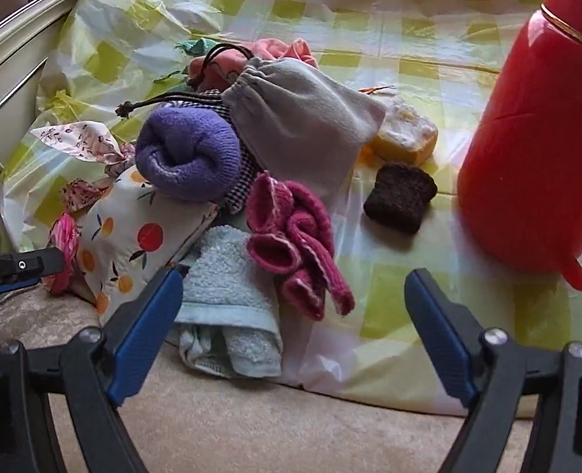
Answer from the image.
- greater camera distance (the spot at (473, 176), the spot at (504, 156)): The spot at (473, 176)
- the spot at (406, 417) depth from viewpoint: 15.9 cm
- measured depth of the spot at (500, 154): 16.4 cm
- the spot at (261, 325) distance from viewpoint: 16.4 cm
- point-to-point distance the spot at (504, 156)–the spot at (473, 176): 4.2 cm
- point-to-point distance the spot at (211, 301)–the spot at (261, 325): 2.9 cm
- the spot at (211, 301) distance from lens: 16.6 cm
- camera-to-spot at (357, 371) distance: 18.3 cm
